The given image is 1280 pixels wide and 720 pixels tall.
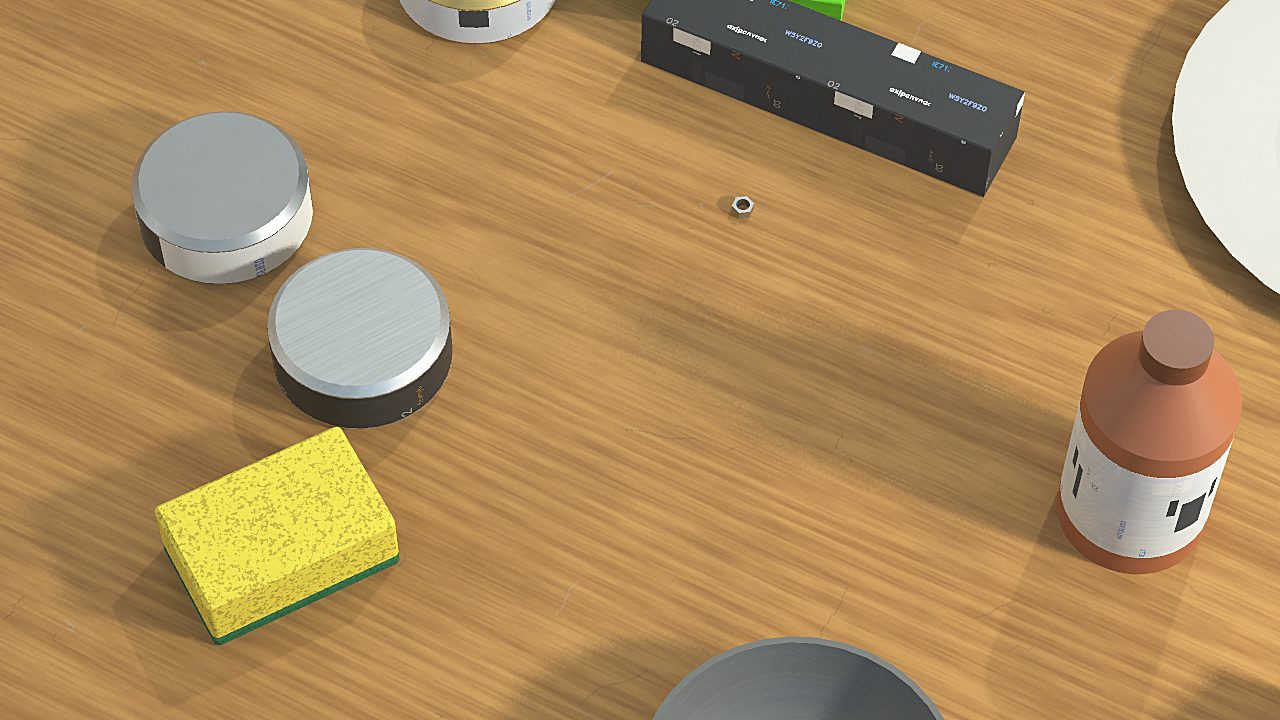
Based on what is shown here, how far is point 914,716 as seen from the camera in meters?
1.262

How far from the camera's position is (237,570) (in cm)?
129.4

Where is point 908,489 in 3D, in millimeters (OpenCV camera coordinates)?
(124, 60, 1361)

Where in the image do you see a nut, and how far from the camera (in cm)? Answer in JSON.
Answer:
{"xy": [742, 212], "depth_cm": 144.2}

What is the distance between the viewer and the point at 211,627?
130.0 centimetres

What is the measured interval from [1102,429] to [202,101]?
1.645ft

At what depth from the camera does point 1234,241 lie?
141.9 cm

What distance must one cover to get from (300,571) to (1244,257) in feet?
1.563

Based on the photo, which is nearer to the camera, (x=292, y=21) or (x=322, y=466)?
(x=322, y=466)

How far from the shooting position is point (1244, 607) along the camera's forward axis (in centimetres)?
132.7

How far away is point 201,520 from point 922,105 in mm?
407

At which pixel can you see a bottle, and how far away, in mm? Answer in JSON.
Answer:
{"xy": [1149, 445], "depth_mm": 1254}

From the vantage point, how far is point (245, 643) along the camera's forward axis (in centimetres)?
131.5

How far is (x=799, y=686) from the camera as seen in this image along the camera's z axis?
128.1 centimetres

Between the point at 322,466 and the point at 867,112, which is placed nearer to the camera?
the point at 322,466

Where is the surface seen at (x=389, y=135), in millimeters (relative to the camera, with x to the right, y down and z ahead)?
(-126, -112, 1474)

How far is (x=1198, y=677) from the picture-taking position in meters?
1.308

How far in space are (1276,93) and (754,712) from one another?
1.458 ft

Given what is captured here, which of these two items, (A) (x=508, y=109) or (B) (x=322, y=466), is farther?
(A) (x=508, y=109)
